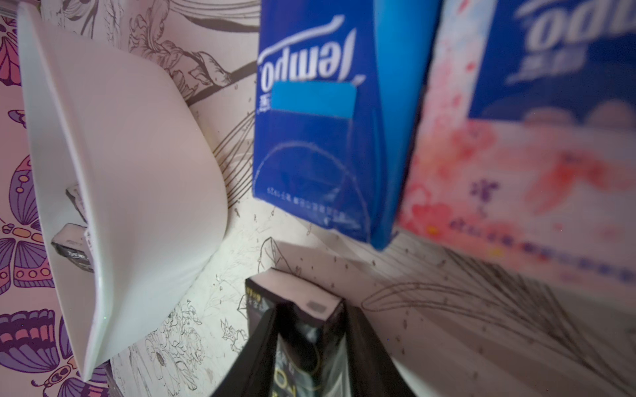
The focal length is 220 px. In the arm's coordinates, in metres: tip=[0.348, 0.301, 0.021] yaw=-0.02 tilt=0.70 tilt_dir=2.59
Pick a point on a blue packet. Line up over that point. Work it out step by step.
Blue packet: at (343, 60)
Going straight down, the gripper lands at: (314, 321)
Offset right in the picture ≈ 0.023 m
Offset up in the picture ≈ 0.085 m
Picture right, in the arm's axes = (cos(yaw), sin(yaw)) = (cos(-0.02), sin(-0.02)) = (1.000, -0.020)
Picture up, in the arm's axes = (-sin(yaw), cos(yaw)) = (0.020, 1.000)
Move = offset right · picture right + offset up · picture up = 0.023 · (1.000, -0.020) + 0.085 · (0.020, 1.000) = (0.025, 0.085) m
Target = tip + move = (0.348, 0.301) + (0.025, 0.085) = (0.373, 0.386) m
Distance to move = √(0.025² + 0.085²) = 0.089 m
Already lined up (within 0.02 m)? 0.089 ≥ 0.02, so no
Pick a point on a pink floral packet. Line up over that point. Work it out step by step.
Pink floral packet: at (520, 191)
Going straight down, the gripper lands at: (314, 321)
Offset right in the picture ≈ 0.058 m
Offset up in the picture ≈ 0.058 m
Picture right, in the arm's axes = (cos(yaw), sin(yaw)) = (cos(-0.02), sin(-0.02)) = (1.000, -0.020)
Picture up, in the arm's axes = (-sin(yaw), cos(yaw)) = (0.020, 1.000)
Move = offset right · picture right + offset up · picture up = 0.058 · (1.000, -0.020) + 0.058 · (0.020, 1.000) = (0.059, 0.057) m
Target = tip + move = (0.348, 0.301) + (0.059, 0.057) = (0.407, 0.358) m
Distance to move = √(0.059² + 0.057²) = 0.082 m
Already lined up (within 0.02 m)? 0.082 ≥ 0.02, so no
